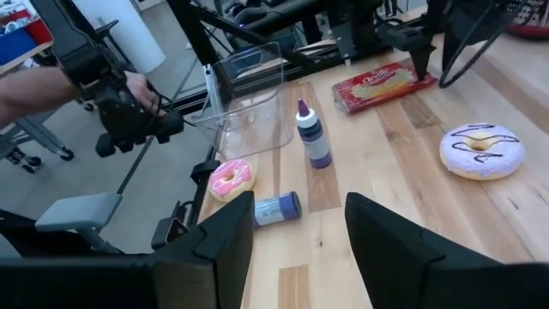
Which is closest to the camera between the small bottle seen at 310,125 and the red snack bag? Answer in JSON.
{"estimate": "small bottle"}
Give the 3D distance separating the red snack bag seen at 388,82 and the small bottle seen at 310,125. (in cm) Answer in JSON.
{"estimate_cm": 22.8}
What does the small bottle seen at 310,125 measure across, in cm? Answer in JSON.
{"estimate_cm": 3.2}
